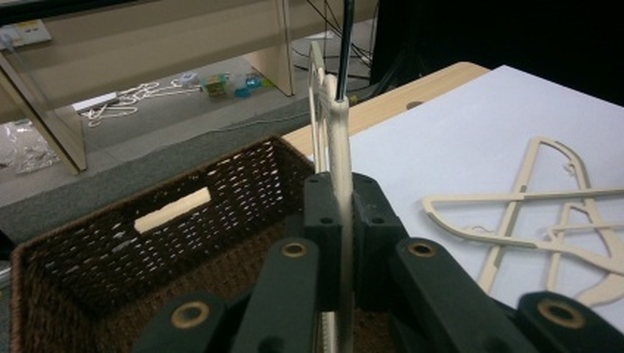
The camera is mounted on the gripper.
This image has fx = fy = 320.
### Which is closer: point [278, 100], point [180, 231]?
Point [180, 231].

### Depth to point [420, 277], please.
About 0.065 m.

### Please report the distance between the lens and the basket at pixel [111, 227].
About 0.302 m.

